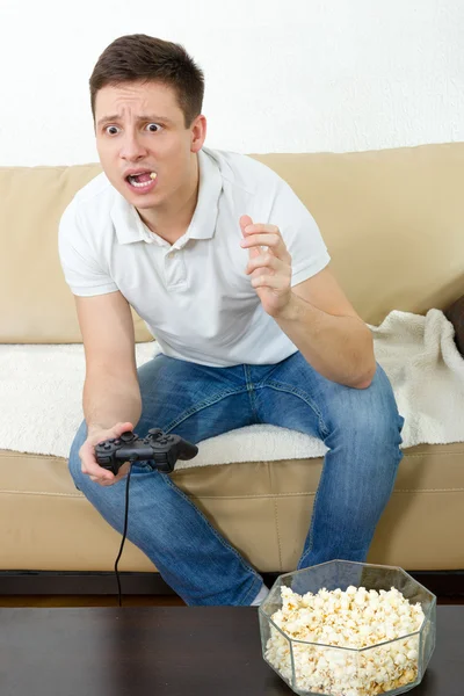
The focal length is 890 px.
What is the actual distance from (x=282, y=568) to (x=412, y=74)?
1302mm

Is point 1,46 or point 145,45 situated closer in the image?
point 145,45

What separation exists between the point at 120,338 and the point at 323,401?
0.37 meters

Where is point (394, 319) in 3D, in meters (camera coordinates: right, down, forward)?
(0.35, -0.06, 1.90)

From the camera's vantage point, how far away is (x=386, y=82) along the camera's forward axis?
225cm

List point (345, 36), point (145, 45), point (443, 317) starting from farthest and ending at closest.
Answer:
point (345, 36), point (443, 317), point (145, 45)

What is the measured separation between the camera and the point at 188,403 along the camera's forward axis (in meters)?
1.62

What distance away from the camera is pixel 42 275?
6.75ft

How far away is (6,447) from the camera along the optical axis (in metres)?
1.62

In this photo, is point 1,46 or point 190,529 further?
point 1,46

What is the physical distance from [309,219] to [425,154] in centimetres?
60

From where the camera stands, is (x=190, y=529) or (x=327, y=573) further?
(x=190, y=529)

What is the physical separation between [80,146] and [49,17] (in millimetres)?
332

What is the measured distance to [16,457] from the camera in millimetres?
1634

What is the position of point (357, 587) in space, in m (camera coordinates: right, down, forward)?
(0.15, 0.28, 1.03)

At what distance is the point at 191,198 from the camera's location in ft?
5.11

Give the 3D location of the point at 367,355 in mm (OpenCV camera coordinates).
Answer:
(223, 12, 1468)

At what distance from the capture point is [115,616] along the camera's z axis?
1.09 m

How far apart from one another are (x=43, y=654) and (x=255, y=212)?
82cm

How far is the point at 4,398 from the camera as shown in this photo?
1.76 metres

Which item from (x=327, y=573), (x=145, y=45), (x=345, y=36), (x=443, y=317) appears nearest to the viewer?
(x=327, y=573)

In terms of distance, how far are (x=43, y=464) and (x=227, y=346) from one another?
401 mm

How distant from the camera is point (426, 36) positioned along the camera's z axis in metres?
2.22
